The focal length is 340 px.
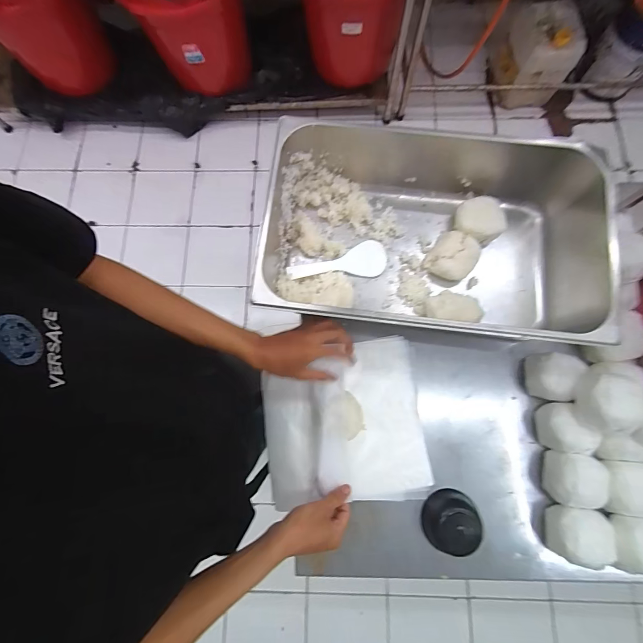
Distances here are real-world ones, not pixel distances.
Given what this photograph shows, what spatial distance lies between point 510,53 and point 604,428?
1.814 meters

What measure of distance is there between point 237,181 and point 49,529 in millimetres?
1606

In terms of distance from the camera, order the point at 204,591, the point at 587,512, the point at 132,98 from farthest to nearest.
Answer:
the point at 132,98 → the point at 587,512 → the point at 204,591

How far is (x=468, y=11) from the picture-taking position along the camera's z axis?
1906 millimetres

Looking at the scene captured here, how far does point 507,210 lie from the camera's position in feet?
2.168

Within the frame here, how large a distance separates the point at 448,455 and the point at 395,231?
0.413 m

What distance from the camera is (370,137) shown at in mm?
561

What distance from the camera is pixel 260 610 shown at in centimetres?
130.8

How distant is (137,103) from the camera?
1644 millimetres

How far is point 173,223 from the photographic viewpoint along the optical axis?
1619mm

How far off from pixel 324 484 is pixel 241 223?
136.5cm

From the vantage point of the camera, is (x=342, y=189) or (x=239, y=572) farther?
(x=342, y=189)

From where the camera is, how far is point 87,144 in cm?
175.1

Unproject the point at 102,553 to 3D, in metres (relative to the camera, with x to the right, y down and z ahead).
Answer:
(-0.245, 0.260, 0.378)

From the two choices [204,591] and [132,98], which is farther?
[132,98]

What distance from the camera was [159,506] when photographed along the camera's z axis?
1.386ft

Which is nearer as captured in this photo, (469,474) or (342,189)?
(469,474)

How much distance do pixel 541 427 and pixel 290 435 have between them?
1.365 feet

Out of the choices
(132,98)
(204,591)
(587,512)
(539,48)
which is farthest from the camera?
(132,98)

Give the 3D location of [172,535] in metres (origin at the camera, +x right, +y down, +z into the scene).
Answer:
(-0.179, 0.257, 0.405)

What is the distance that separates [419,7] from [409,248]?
1356 mm

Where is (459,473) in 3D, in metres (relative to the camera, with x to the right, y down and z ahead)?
(0.230, 0.254, 0.562)

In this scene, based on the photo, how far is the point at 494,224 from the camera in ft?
2.013
